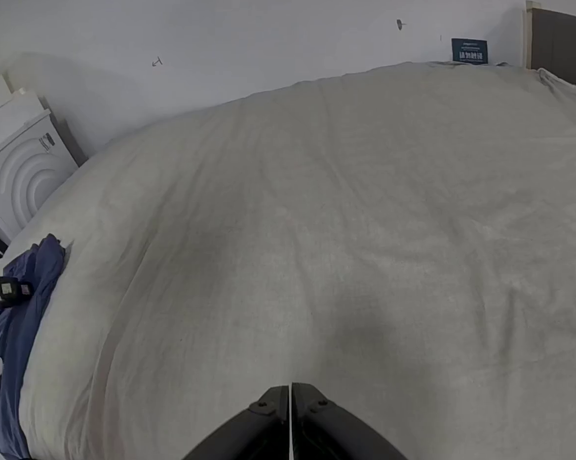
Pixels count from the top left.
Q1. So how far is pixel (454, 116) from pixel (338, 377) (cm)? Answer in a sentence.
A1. It comes to 55cm.

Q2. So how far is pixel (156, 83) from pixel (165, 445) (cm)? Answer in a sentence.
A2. It comes to 130cm.

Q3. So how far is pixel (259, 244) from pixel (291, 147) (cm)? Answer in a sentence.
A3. It comes to 25cm.

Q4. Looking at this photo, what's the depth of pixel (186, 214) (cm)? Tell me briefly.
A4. Looks like 42cm.

